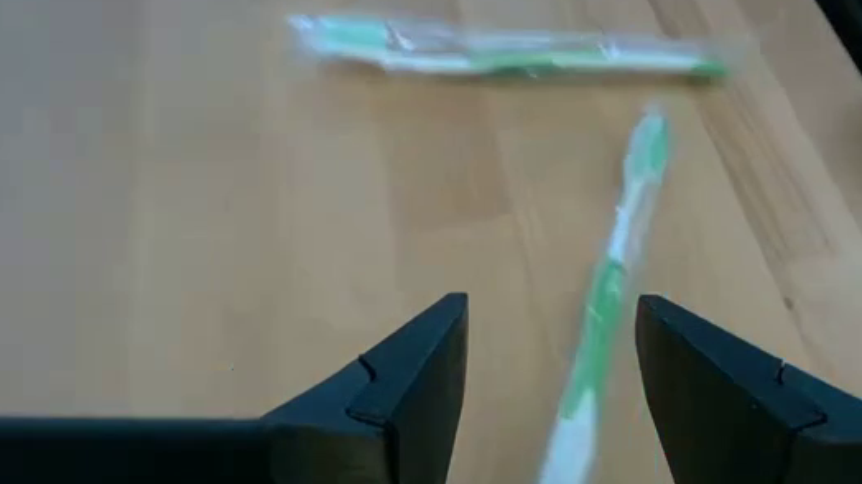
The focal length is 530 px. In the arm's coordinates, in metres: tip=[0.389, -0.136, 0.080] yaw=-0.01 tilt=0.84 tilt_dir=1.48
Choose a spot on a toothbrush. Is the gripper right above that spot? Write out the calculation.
Toothbrush: at (574, 433)
Going straight down, the gripper lands at: (511, 392)
Offset right in the image ≈ 0.021 m
Offset up in the image ≈ -0.014 m
Image right, in the arm's axes = (cos(yaw), sin(yaw)) = (cos(-0.01), sin(-0.01)) = (1.000, -0.010)
Image up, in the arm's axes = (-sin(yaw), cos(yaw)) = (0.010, 1.000)
Move = offset right · image right + offset up · image up = 0.021 · (1.000, -0.010) + (-0.014) · (0.010, 1.000) = (0.021, -0.014) m
New position = tip + move = (0.389, -0.136) + (0.021, -0.014) = (0.410, -0.150) m
Distance to move = √(0.021² + (-0.014)²) = 0.025 m
Lined up (within 0.02 m)? 0.025 ≥ 0.02, so no
